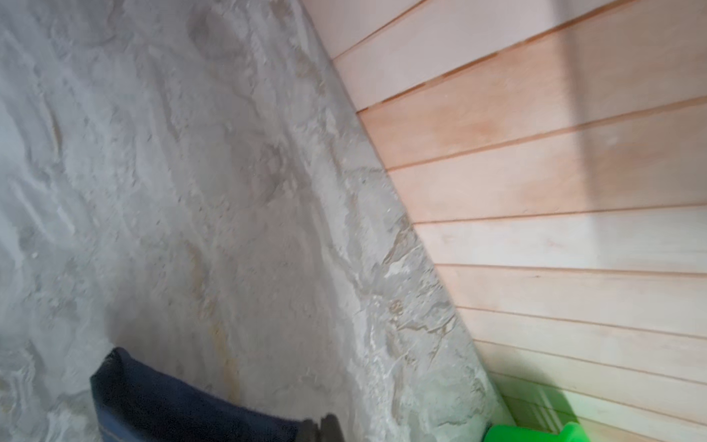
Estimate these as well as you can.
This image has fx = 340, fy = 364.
the spot at pixel (579, 13) z-depth:
216 mm
depth at the spot at pixel (401, 369):
346 mm
the spot at pixel (443, 347) z-depth:
401 mm
sensor-to-spot at pixel (471, 351) distance:
446 mm
the spot at pixel (226, 272) camera depth:
218 mm
